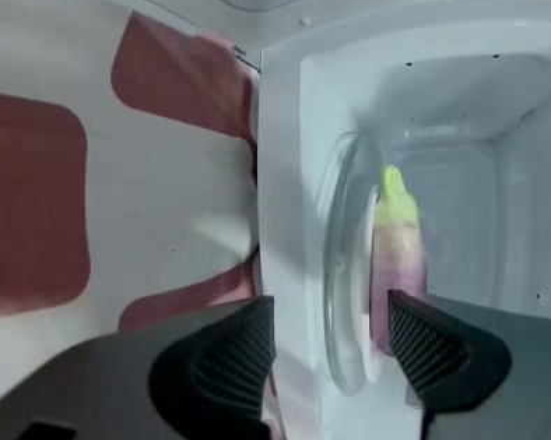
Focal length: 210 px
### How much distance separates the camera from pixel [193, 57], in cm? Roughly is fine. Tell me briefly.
The estimated depth of pixel [193, 57] from the camera is 9 cm.

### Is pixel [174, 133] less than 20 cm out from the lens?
Yep.

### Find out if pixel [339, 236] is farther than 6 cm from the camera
Yep.

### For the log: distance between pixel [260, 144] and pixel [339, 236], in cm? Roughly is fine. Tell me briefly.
distance from pixel [260, 144] to pixel [339, 236] is roughly 7 cm

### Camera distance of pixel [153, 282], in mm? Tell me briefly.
The depth of pixel [153, 282] is 91 mm.

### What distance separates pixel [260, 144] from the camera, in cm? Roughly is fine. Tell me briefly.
The estimated depth of pixel [260, 144] from the camera is 11 cm.

